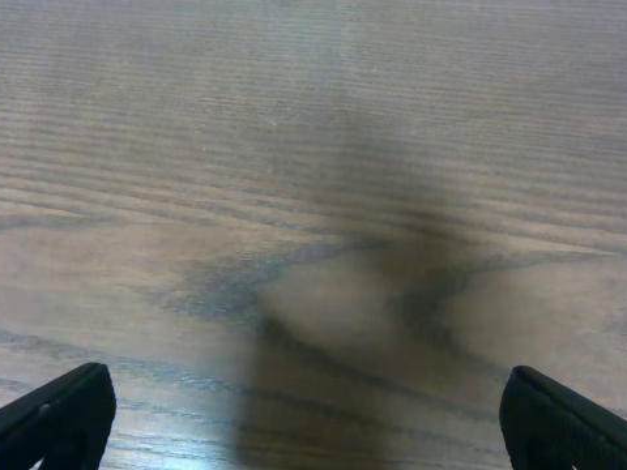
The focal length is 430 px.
Between pixel (55, 52) and pixel (224, 357), the more distant from the lens is pixel (55, 52).
Of pixel (482, 73) and pixel (1, 371), the camera is closer to pixel (1, 371).
Seen from the camera, pixel (413, 273) lies at a depth of 21 centimetres.
Relative to the camera, pixel (482, 204) sits at a depth of 22 centimetres.
The camera depth at pixel (274, 302) is 20 centimetres.
